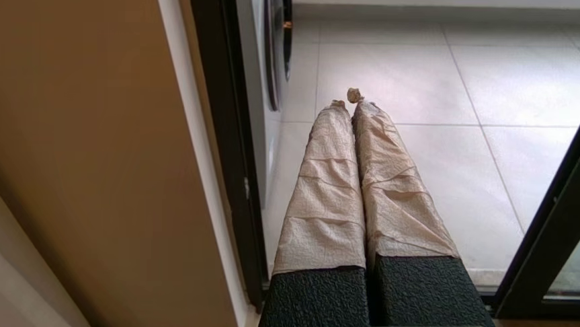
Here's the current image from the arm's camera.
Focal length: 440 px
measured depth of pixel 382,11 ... 208cm.
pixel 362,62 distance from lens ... 183cm.
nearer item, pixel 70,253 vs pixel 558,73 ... Pixel 70,253.
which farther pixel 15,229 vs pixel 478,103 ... Pixel 478,103.
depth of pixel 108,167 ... 57cm.
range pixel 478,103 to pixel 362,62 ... 50cm.
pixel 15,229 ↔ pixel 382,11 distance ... 189cm.
